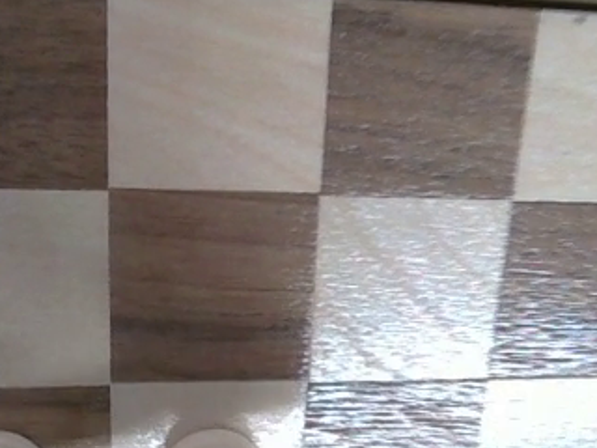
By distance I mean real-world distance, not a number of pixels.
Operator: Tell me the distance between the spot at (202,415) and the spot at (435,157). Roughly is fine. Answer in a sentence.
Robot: Between the spot at (202,415) and the spot at (435,157), the distance is 5 centimeters.
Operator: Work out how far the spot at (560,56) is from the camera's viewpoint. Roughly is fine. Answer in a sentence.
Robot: The camera's distance to the spot at (560,56) comes out to 11 centimeters.
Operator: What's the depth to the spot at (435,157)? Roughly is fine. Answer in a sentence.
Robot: The spot at (435,157) is at a depth of 11 centimeters.
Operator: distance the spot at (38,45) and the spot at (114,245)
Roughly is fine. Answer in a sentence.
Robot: distance from the spot at (38,45) to the spot at (114,245) is roughly 3 centimeters
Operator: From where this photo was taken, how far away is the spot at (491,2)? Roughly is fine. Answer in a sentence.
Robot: From where the picture was taken, the spot at (491,2) is about 11 centimeters away.
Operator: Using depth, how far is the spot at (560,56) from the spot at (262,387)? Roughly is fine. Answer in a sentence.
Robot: A string stretched from the spot at (560,56) to the spot at (262,387) would measure 7 centimeters.
